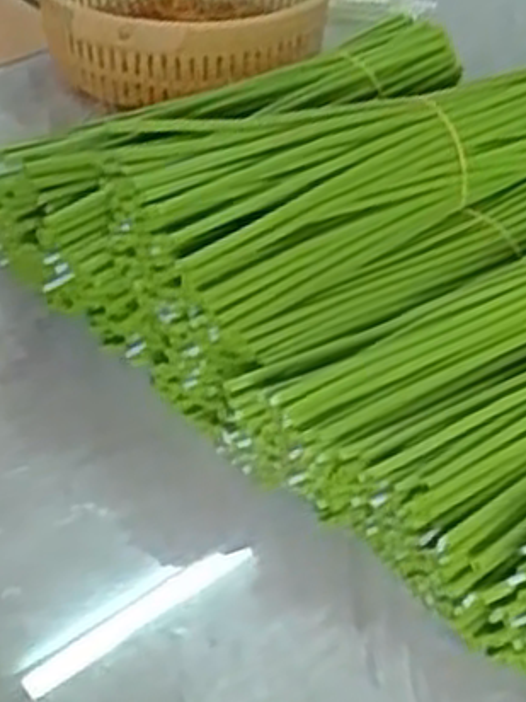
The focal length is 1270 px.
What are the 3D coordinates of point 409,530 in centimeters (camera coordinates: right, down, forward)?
(5.5, 6.7, 48.4)

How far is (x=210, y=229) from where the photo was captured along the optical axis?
543mm

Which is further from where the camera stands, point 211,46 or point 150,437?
point 211,46

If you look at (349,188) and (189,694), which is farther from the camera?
(349,188)

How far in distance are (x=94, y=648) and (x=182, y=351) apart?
145 mm

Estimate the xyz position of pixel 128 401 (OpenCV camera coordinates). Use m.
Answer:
(-0.063, 0.024, 0.599)

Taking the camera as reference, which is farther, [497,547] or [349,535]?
[349,535]

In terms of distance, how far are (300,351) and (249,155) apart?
0.302 ft

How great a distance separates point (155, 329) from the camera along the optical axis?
22.87 inches

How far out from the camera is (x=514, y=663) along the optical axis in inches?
19.00

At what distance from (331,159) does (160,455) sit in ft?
0.52

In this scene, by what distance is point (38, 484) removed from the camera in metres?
0.55

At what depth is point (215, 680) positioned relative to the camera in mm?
475

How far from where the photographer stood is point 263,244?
0.56 metres

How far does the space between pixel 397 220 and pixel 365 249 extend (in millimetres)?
26

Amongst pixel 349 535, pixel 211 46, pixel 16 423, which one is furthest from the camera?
pixel 211 46

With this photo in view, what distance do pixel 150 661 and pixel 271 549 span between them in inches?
2.90

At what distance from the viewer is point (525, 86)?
2.144ft

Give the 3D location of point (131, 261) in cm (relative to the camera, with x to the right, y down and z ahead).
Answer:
(-5.9, -4.0, 56.4)

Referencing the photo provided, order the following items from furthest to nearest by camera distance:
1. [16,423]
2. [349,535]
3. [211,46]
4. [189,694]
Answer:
[211,46] > [16,423] > [349,535] > [189,694]

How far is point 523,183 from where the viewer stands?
666mm

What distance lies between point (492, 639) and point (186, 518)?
0.14m

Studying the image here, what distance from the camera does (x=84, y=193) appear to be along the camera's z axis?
0.59 meters
